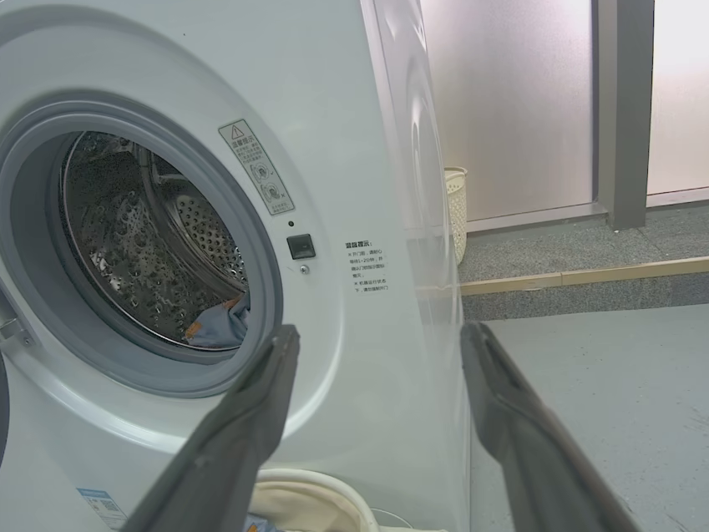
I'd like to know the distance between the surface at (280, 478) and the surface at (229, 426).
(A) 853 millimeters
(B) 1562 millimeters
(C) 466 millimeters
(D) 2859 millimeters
C
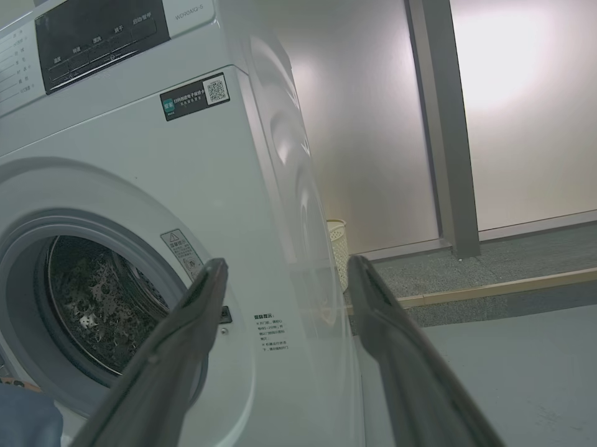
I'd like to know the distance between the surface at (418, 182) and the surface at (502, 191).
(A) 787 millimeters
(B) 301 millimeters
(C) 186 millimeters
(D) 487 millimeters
B
